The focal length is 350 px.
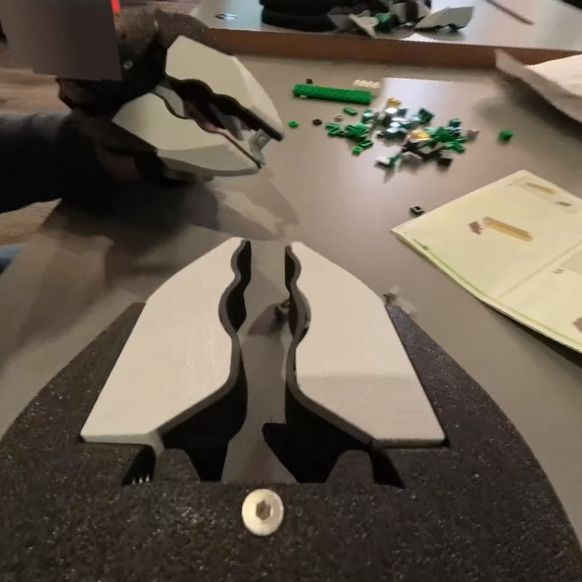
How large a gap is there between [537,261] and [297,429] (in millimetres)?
257

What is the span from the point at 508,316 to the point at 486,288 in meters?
0.03

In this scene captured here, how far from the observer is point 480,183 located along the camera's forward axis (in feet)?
1.07

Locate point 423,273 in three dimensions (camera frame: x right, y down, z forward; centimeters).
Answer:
(8.9, -1.3, 24.6)

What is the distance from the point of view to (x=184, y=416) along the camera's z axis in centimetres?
6.6

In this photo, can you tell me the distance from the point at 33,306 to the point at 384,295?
0.706ft

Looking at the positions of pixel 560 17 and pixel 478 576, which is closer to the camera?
pixel 478 576

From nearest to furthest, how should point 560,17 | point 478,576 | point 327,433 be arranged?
point 478,576 → point 327,433 → point 560,17

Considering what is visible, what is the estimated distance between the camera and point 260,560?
0.05m

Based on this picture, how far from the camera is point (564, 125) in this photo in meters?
0.42

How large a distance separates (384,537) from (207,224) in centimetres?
23.8

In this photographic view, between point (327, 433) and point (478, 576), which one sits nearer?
point (478, 576)

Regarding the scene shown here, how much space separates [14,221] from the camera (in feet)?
3.85

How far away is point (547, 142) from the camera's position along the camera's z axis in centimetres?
38.6

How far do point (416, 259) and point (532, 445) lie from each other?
124 mm

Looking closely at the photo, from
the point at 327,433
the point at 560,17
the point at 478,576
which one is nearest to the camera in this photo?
the point at 478,576

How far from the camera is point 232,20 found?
0.53 meters

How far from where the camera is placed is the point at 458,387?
7.7 centimetres

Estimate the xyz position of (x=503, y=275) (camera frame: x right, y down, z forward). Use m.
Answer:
(0.143, -0.012, 0.248)

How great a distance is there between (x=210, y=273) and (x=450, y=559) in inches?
3.20

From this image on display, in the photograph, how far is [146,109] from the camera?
188 mm

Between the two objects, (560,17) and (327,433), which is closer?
(327,433)

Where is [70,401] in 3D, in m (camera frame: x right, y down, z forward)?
(-0.044, 0.021, 0.067)
